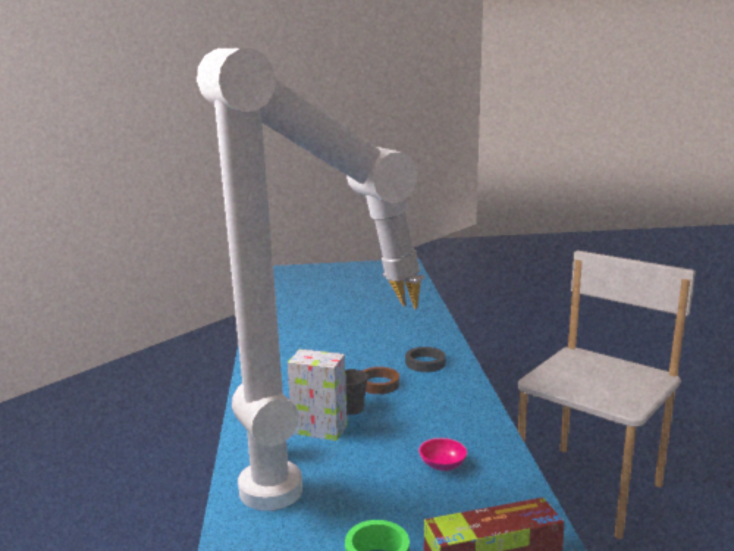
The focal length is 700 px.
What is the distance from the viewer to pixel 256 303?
109.4cm

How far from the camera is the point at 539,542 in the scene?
104.7 cm

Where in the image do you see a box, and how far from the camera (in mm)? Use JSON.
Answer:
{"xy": [319, 393], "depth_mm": 1379}

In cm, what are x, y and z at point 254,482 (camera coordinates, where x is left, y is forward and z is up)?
(19.6, 121.0, -36.2)

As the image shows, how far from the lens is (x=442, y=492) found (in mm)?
1234

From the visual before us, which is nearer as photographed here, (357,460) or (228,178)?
(228,178)

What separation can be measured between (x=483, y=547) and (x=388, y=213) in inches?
21.63

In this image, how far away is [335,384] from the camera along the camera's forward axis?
1.366 m

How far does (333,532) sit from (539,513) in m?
0.329

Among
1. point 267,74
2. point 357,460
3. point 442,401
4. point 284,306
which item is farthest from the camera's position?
point 284,306

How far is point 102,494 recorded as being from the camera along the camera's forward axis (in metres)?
2.657

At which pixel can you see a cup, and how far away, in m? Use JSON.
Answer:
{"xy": [355, 390], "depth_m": 1.475}

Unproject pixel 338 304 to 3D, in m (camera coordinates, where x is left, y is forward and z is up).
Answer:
(0.089, 2.146, -0.090)

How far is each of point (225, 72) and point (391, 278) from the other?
47.1 cm

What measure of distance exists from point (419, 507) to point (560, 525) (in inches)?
9.81

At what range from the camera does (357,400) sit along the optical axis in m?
1.488

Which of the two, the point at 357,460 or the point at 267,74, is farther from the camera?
the point at 357,460

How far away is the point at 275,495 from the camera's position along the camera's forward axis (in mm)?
1181

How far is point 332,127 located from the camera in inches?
43.17
